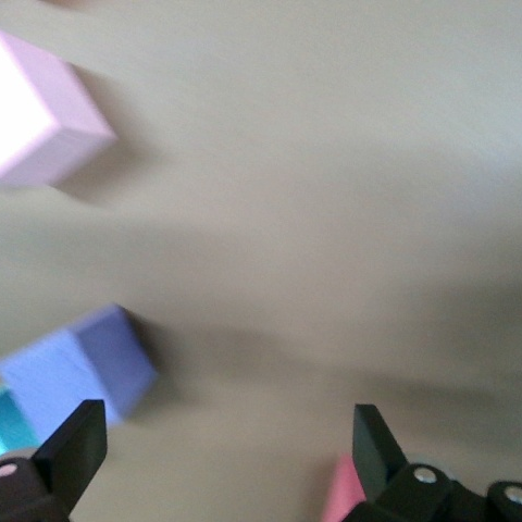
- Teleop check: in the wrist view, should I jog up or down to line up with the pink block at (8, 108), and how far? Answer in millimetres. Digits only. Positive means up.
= 139
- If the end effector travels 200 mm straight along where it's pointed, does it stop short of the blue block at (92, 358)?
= no
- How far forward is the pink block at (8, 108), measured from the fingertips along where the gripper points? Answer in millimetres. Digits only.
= 65
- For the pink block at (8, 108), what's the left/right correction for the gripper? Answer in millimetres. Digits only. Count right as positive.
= -119
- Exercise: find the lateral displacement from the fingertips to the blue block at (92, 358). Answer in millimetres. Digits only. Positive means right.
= -86
